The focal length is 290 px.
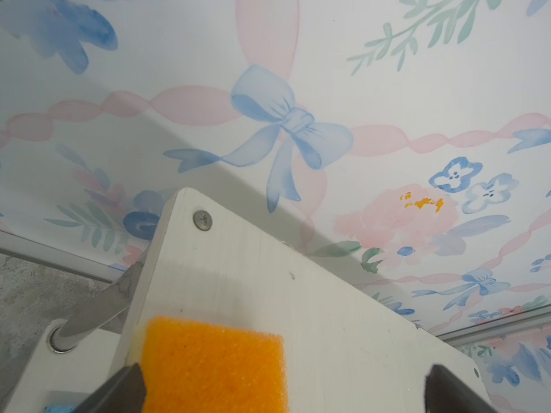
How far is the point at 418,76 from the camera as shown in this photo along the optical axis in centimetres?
27.8

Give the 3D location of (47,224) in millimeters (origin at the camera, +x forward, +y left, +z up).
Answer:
(410, 310, -24)

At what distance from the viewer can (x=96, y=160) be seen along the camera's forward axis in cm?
33.4

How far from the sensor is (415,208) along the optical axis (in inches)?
16.52

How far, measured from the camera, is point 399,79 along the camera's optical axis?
278mm

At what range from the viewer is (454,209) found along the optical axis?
1.394 feet

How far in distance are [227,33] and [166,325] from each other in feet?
0.709

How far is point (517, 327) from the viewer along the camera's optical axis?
2.339 feet

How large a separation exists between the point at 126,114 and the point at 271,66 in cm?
15.0

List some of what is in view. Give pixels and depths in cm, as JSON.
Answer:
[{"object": "orange sponge", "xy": [216, 393], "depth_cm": 11.9}]

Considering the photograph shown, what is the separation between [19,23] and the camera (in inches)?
9.23

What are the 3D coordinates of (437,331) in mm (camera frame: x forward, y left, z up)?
(813, -458, -331)

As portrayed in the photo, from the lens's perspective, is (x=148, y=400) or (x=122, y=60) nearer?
(x=148, y=400)

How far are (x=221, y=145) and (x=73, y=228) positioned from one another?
0.844 ft

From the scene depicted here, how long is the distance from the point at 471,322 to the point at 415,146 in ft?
2.198

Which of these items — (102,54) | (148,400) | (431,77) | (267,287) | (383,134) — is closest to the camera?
(148,400)

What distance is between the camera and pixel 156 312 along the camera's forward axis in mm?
135

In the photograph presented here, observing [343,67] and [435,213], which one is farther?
[435,213]
